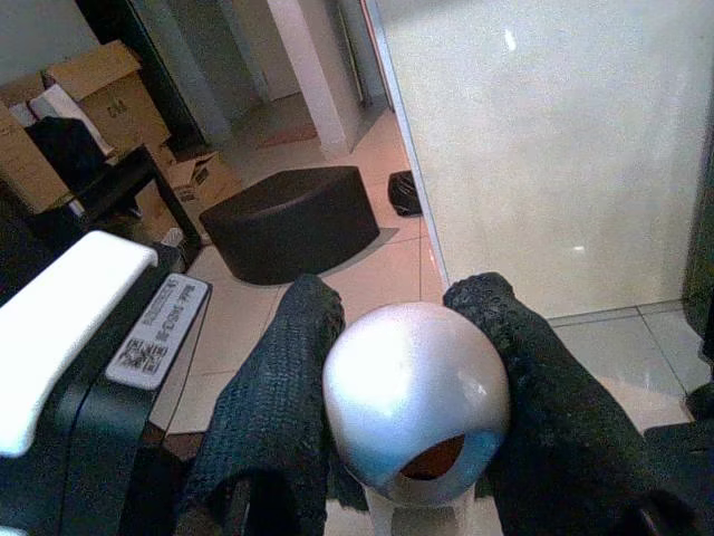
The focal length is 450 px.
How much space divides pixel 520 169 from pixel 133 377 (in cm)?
91.3

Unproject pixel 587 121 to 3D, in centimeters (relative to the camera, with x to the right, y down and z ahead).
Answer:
(43.3, -26.2, 82.9)

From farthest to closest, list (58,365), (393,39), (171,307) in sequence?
1. (393,39)
2. (171,307)
3. (58,365)

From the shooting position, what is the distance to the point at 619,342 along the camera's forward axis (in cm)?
100.5

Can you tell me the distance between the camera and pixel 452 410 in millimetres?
62

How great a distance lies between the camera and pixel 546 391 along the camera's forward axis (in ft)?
0.211

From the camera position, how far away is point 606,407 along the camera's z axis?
0.203 ft

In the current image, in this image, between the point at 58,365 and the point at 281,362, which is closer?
the point at 281,362

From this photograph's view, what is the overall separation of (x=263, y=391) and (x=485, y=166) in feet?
3.011

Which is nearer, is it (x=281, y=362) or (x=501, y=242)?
(x=281, y=362)

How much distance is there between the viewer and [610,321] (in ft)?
3.463

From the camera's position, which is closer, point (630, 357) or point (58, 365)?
point (58, 365)

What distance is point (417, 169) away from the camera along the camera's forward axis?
36.83 inches

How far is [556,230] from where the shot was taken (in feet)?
3.160

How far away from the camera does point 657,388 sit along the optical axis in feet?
2.947

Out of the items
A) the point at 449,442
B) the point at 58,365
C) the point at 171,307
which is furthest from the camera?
the point at 171,307

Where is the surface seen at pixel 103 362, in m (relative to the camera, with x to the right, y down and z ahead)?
(-0.056, 0.022, 0.099)

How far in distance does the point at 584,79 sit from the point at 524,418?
88.8 centimetres

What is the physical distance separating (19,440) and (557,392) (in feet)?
0.320

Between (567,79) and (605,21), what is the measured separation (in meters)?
0.099

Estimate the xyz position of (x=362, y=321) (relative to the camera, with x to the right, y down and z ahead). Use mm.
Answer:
(1, 10, 76)

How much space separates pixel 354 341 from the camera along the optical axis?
72 mm

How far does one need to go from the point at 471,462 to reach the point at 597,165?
3.112ft
